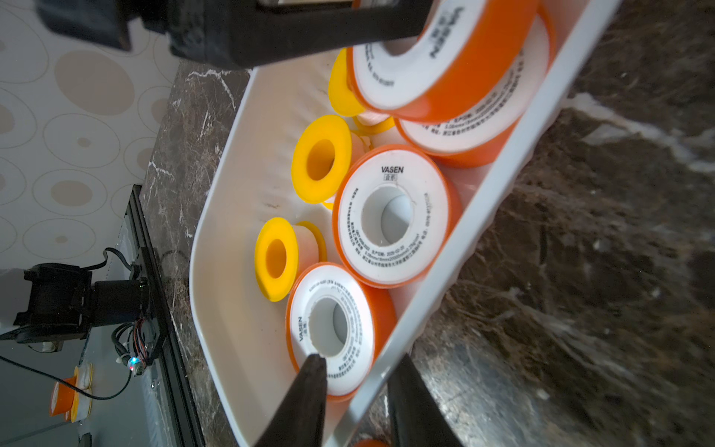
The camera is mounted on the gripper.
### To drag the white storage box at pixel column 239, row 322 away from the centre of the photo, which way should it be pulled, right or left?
Left

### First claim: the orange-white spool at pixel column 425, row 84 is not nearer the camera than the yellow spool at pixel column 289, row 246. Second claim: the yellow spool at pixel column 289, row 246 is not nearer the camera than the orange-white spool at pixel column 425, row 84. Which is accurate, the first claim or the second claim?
The second claim

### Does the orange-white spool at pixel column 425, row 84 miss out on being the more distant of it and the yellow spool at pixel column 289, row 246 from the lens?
Yes

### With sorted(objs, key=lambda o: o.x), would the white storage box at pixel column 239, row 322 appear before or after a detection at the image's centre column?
Before

